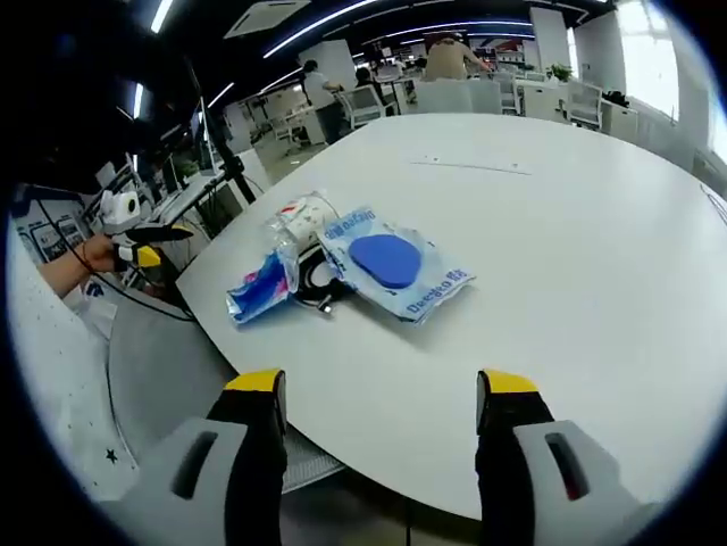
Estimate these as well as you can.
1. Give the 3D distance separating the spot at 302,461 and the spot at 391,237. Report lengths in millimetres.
301 millimetres
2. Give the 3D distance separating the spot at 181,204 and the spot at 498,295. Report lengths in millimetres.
796 millimetres
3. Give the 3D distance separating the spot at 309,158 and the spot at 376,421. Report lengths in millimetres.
3981 millimetres
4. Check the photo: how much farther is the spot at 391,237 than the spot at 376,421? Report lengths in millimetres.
Looks like 145 millimetres.
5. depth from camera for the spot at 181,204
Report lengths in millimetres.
Estimated at 517 millimetres.
